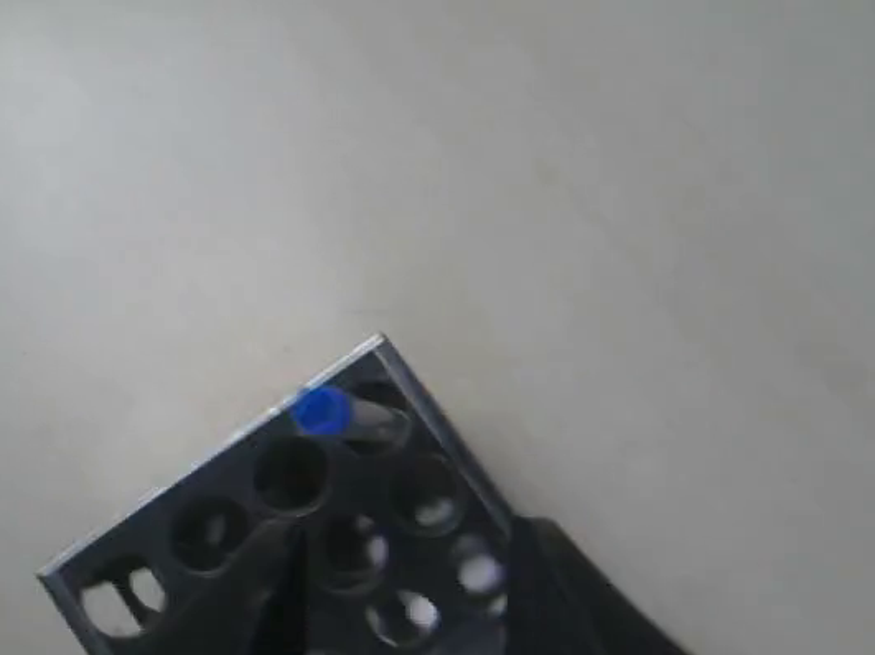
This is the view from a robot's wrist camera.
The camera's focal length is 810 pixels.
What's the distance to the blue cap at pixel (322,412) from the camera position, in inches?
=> 7.2 inches, roughly.
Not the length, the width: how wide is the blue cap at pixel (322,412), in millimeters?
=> 14 millimeters, roughly.
